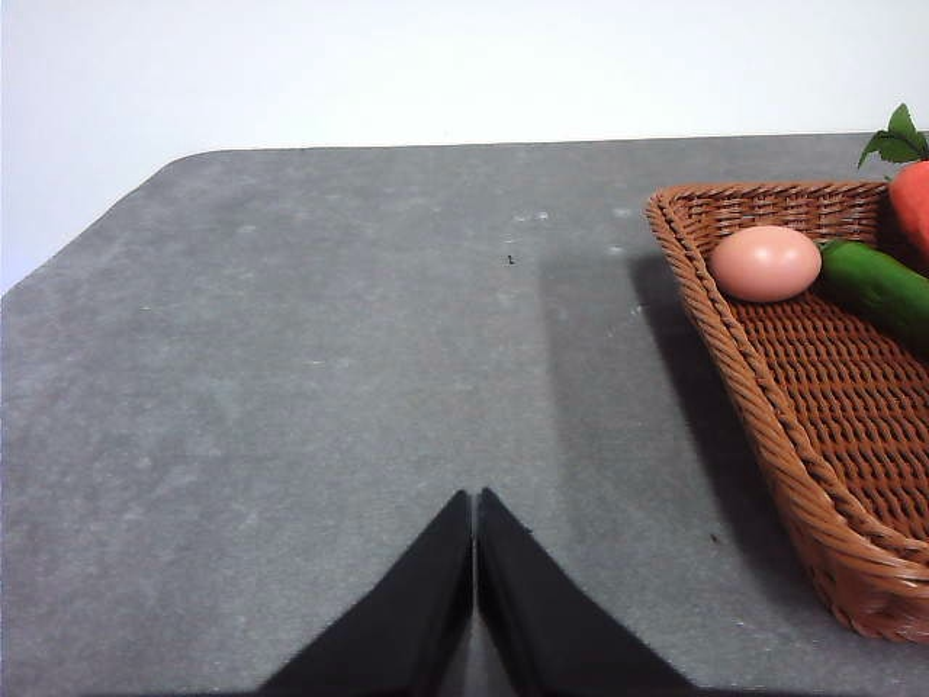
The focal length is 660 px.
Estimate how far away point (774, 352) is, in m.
0.345
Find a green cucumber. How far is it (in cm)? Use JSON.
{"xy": [860, 276], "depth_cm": 35.7}
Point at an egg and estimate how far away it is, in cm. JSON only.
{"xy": [765, 262], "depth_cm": 36.4}
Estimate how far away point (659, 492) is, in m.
0.281
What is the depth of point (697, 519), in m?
0.268
